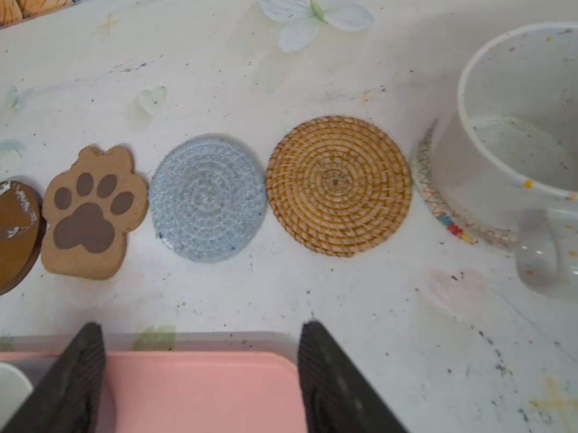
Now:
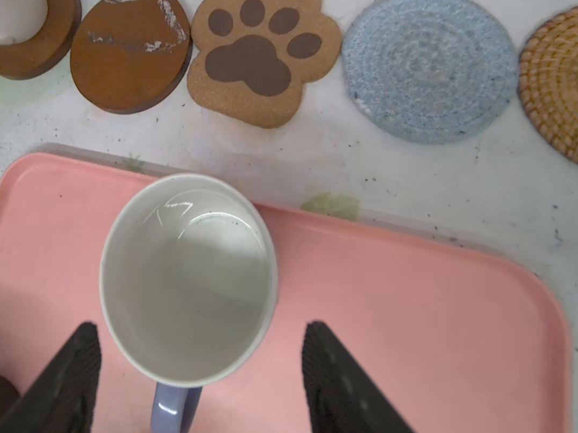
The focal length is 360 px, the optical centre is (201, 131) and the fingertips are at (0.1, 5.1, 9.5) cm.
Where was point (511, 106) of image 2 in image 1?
[267, 215]
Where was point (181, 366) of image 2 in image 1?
out of view
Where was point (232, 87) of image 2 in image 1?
[73, 251]
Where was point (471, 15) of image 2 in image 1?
[229, 151]
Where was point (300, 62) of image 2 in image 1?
[120, 218]
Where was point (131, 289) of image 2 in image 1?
out of view
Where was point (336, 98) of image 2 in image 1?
[151, 239]
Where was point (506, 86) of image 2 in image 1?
[257, 202]
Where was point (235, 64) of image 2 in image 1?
[74, 231]
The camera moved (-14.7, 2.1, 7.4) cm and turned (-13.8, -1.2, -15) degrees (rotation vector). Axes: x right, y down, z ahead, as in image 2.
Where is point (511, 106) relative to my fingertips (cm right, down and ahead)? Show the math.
Same point in image 1: (267, 215)
Lens distortion: small
With the camera's turn undone = (267, 215) rotated by (13.8, 1.2, 15) degrees = (260, 143)
Shift in x = 260 − 511 = -251 px
Pixels from centre = 260 − 201 = 59 px
Depth = (focal length × move right − pixels from centre × move ahead) / shift = (360 × (-14.7) − 59 × 7.4) / (-251) = (-5292 − 436.6) / (-251) = -5728.6 / (-251) = 22.8 cm
Right of the camera = (x − centre x) × depth / focal length = (511 − 201) × 22.8 / 360 = 19.6 cm
Down from the camera = (y − centre y) × depth / focal length = (106 − 131) × 22.8 / 360 = -1.6 cm
Offset = (right, down, depth) − fingertips = (19.6, -1.6, 22.8) − (0.1, 5.1, 9.5) = (19.5, -6.7, 13.3) cm
Is that point where the fingertips would close? no
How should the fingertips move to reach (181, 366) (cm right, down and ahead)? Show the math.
Same point in image 1: out of view, so can't triangulate
Depth by eye ≈ 16.9 cm
Right of the camera ≈ -0.9 cm
Down from the camera ≈ 10.3 cm
Offset = (right, down, depth) − fingertips = (-0.9, 10.3, 16.9) − (0.1, 5.1, 9.5) = (-1.0, 5.2, 7.4) cm
Is that point where the fingertips would close? no
